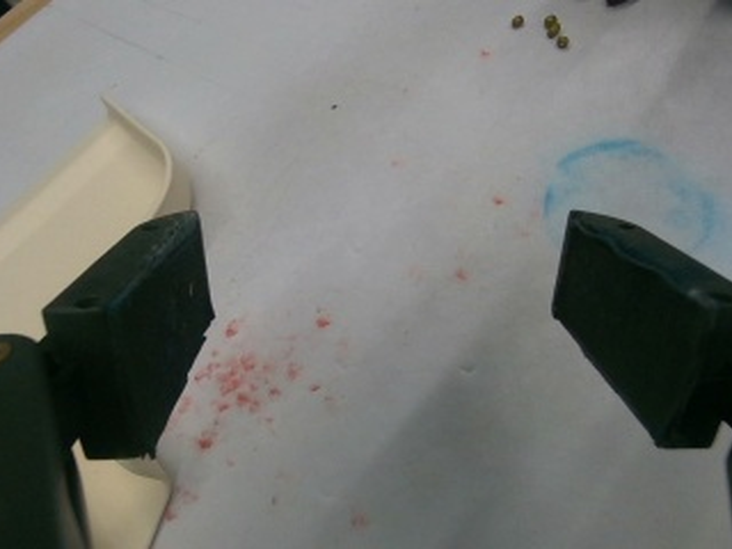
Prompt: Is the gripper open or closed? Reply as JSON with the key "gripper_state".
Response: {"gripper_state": "open"}

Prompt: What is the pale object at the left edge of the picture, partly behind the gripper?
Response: It is a cream-coloured plastic piece with a raised, curved rim, which looks like a dustpan.

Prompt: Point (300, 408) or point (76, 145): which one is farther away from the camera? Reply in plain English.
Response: Farther: point (76, 145)

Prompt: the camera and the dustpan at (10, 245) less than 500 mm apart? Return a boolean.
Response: true

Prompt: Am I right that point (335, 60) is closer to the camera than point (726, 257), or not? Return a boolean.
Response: false

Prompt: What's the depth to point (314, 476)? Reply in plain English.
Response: It's about 137 mm away.

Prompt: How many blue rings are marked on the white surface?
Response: There is one blue ring on the white surface.

